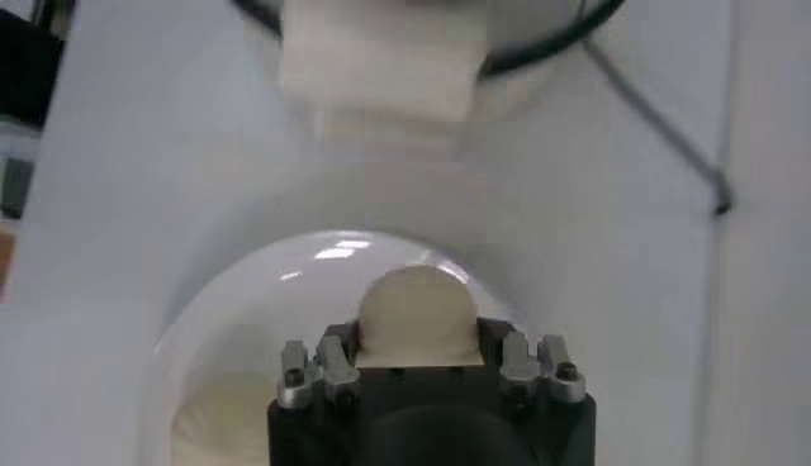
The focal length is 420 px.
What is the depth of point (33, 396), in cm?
33.0
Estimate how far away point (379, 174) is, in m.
0.367
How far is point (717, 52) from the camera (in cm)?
40.3
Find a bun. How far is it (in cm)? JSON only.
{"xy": [417, 313], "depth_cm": 23.2}
